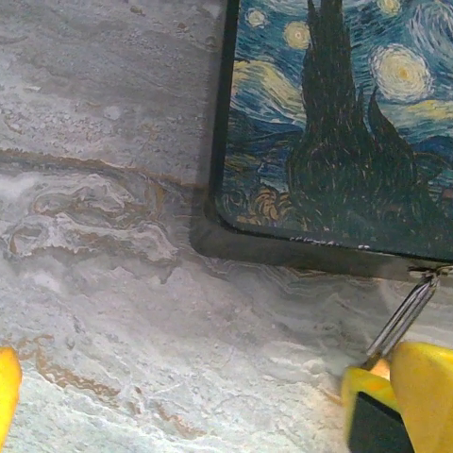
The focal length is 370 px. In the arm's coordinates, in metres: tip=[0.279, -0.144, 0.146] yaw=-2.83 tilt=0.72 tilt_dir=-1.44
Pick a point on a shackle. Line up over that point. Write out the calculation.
Shackle: at (407, 316)
Where the gripper would land: (167, 342)
Gap right in the image ~ 0.130 m
Gap up in the image ~ 0.014 m
Image right, in the arm's axes = (cos(yaw), sin(yaw)) = (cos(-2.83), sin(-2.83)) = (-0.952, -0.307)
Image up, in the arm's axes = (-sin(yaw), cos(yaw)) = (0.307, -0.952)
Move = gap right * image right + gap up * image up = 0.130 * (-0.952, -0.307) + 0.014 * (0.307, -0.952) = (-0.119, -0.053) m
New position = tip + move = (0.279, -0.144) + (-0.119, -0.053) = (0.160, -0.197) m
Length of the move = sqrt((-0.119)**2 + (-0.053)**2) = 0.130 m
Already lined up (within 0.02 m)? 0.130 >= 0.02, so no
